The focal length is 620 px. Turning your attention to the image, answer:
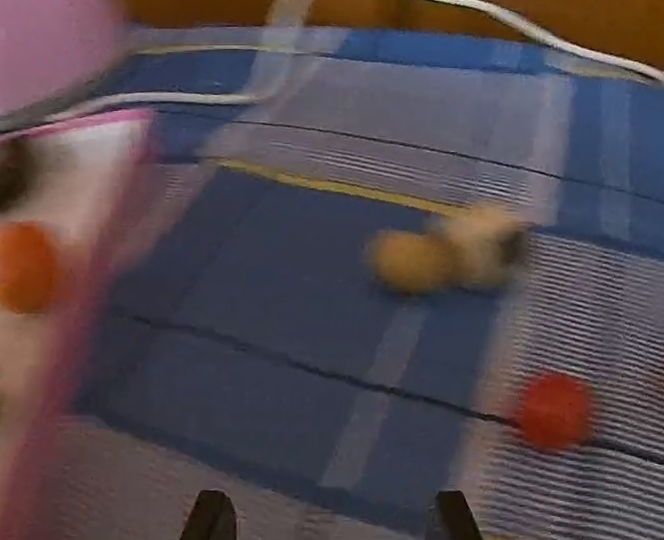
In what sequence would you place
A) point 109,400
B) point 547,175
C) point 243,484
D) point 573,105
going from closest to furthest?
point 243,484 → point 109,400 → point 547,175 → point 573,105

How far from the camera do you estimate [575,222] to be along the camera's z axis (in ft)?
0.908

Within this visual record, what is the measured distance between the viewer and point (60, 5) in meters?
0.381

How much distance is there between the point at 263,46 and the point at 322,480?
14.29 inches

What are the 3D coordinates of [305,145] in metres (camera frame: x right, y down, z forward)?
(-0.014, -0.069, 0.338)

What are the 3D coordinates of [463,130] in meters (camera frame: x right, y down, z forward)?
(0.075, -0.081, 0.343)

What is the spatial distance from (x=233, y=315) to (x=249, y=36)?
1.021ft

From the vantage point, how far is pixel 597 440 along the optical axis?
189 millimetres

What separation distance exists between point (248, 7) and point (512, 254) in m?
0.387

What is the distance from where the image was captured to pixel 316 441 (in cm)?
19.9

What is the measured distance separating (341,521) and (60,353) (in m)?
0.112

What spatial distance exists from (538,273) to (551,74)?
0.185 meters

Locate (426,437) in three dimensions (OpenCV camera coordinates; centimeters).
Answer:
(3.1, 5.5, 19.7)

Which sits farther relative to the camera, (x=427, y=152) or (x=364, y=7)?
(x=364, y=7)

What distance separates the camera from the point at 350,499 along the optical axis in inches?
7.13

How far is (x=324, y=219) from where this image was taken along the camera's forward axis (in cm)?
28.7

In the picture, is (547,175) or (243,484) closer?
(243,484)

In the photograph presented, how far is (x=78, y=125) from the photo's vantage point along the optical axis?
1.087ft

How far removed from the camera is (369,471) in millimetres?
189

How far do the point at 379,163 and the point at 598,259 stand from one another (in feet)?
0.405

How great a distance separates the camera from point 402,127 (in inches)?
13.67

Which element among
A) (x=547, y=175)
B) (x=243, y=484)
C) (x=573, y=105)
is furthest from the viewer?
(x=573, y=105)
